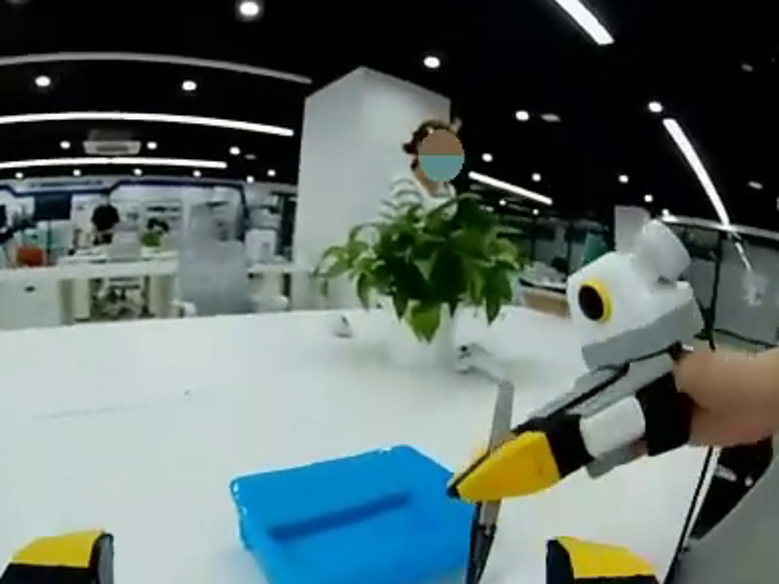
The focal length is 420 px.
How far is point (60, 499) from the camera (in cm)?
30.7
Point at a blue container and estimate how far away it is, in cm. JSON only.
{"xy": [343, 535], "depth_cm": 31.5}
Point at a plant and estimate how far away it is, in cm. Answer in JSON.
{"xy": [437, 258], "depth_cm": 69.5}
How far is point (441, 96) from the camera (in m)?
3.169
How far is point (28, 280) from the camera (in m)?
1.999
